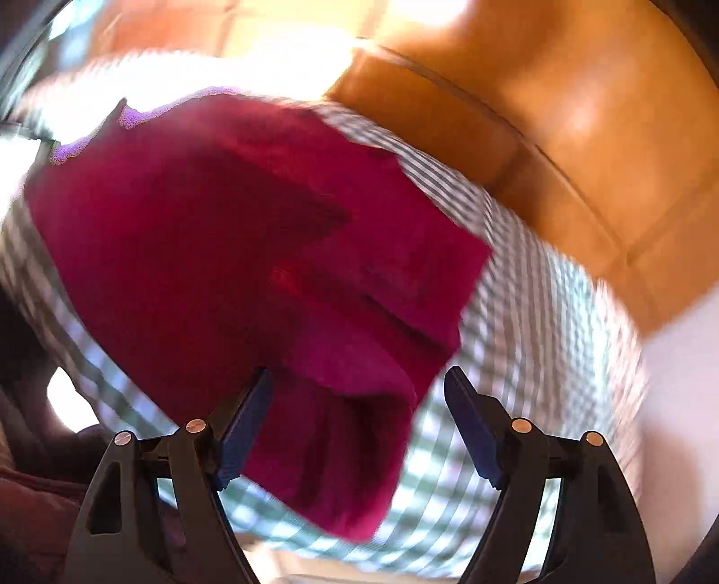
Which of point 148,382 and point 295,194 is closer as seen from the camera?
point 148,382

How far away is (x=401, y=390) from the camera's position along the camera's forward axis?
0.183 meters

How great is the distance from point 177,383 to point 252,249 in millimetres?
108

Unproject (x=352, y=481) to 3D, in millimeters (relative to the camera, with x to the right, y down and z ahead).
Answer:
(-5, 111, 146)

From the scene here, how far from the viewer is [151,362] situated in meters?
0.127

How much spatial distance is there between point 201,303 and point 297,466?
0.381 ft

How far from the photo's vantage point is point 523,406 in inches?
9.34

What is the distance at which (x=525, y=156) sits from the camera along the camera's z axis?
0.444m

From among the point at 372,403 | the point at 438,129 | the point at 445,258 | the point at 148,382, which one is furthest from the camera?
the point at 438,129

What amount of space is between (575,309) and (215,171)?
604 mm

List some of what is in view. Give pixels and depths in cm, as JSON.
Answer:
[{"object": "red garment", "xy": [224, 247], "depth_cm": 18.2}]

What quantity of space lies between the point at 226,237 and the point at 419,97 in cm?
49.4

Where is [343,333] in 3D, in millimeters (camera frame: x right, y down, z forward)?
(-11, 22, 187)

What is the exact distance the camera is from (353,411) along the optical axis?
16.9cm

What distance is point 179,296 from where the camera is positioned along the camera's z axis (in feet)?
0.498

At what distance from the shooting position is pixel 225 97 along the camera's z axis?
28.6 cm

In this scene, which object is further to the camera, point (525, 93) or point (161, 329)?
point (525, 93)

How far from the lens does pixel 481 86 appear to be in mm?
382
